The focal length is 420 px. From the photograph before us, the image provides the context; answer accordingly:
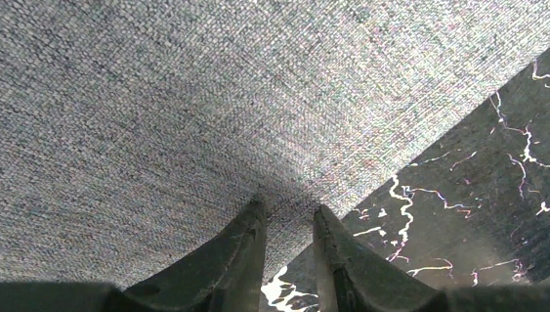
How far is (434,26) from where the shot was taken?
11.8 cm

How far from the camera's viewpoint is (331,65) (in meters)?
0.116

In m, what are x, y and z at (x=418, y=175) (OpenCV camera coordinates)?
(0.059, 0.008, 0.171)

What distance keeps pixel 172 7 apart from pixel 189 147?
40 millimetres

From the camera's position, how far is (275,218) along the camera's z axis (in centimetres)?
15.2

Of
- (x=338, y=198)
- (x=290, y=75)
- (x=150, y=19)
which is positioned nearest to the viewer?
(x=150, y=19)

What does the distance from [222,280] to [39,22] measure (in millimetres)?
63

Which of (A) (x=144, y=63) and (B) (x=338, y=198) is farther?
(B) (x=338, y=198)

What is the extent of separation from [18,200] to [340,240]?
0.084m

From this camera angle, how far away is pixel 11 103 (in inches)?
3.73

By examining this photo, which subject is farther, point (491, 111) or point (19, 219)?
point (491, 111)

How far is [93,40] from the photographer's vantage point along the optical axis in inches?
3.62

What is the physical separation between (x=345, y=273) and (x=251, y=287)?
0.051 m

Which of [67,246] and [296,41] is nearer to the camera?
[296,41]

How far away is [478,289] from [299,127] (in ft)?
0.317

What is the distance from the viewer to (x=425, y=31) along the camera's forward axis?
0.118 metres

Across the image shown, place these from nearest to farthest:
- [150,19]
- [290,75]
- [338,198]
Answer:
[150,19]
[290,75]
[338,198]

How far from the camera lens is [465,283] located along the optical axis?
0.896 feet

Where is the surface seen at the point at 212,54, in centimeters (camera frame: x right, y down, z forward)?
(-1.5, -2.5, 10.3)

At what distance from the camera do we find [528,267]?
29.7cm

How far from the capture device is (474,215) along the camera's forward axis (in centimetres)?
21.2

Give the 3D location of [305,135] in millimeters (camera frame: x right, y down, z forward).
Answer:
(9, -6, 130)
